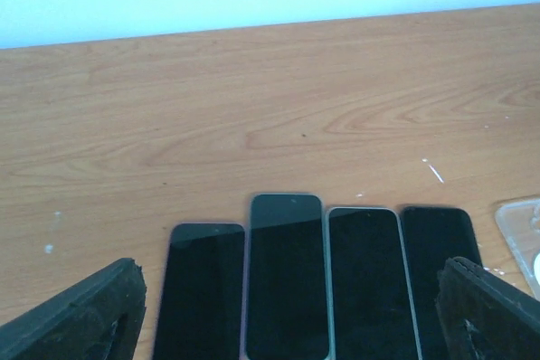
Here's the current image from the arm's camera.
The gripper must shift which way to line up with the black phone at pixel [371, 298], left or right?
Answer: right
Tell me the along-axis distance from the gripper's tips to the black phone at pixel [371, 298]. (Unit: inches) Roughly is fine. Number only.
Answer: 6
In the gripper's camera frame: up or down to point at the black phone at pixel [371, 298]?
Answer: down
